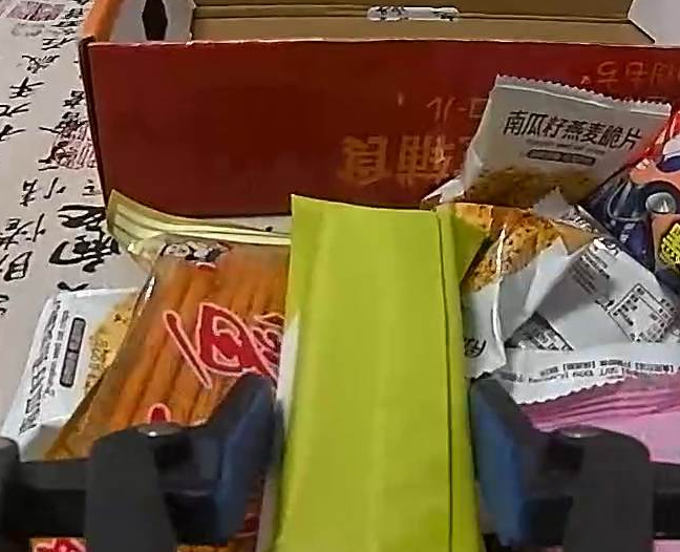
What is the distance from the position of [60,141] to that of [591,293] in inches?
9.21

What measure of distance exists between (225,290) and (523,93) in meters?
0.11

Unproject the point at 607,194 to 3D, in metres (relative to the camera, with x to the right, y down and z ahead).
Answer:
(0.088, -0.026, 0.249)

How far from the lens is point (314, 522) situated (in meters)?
0.13

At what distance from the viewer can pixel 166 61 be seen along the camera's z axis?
245mm

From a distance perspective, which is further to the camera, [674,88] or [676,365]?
[674,88]

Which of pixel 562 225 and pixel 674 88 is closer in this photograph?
pixel 562 225

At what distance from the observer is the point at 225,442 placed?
0.373ft

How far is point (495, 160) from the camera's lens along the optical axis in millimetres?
247

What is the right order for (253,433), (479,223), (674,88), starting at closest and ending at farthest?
(253,433), (479,223), (674,88)

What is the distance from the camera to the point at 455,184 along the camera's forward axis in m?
0.27

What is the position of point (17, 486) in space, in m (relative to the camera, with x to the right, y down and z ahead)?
(-0.042, 0.028, 0.093)

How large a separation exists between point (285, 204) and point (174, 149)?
0.05 meters

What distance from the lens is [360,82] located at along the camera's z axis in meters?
0.26

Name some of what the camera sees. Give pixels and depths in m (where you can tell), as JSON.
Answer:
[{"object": "pink packet", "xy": [653, 420]}, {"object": "green packet", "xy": [375, 399], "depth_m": 0.151}, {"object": "open red cardboard box", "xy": [380, 32]}, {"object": "white oat-crisp packet", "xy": [564, 136], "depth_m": 0.239}]

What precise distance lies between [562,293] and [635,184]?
0.138 ft

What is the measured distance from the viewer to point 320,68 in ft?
0.83

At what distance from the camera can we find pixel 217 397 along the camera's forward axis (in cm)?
16.8
